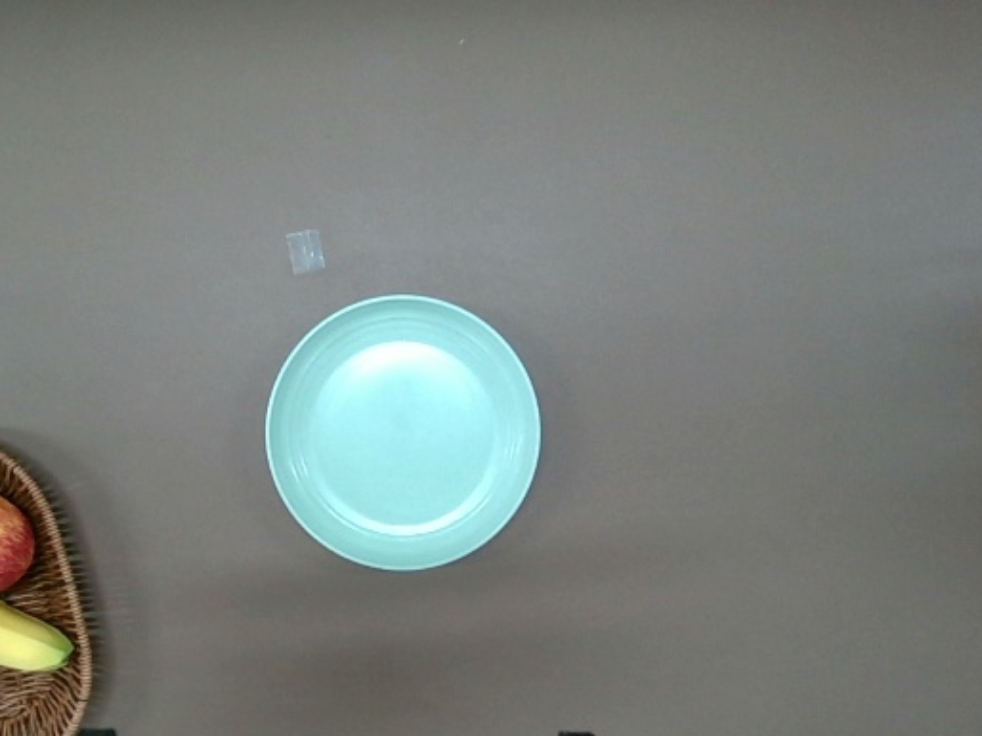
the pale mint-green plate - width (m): 0.197
